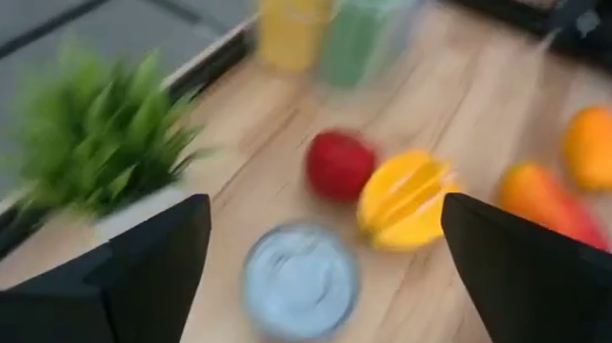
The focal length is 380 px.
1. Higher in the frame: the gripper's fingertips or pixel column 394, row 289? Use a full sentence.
The gripper's fingertips are higher in the frame.
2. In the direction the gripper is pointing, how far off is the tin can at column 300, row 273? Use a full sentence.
In the gripper's forward direction, the gap from the tips to the tin can at column 300, row 273 measures 13.3 centimeters.
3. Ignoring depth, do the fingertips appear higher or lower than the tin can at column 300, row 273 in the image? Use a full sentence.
The fingertips are higher in the image.
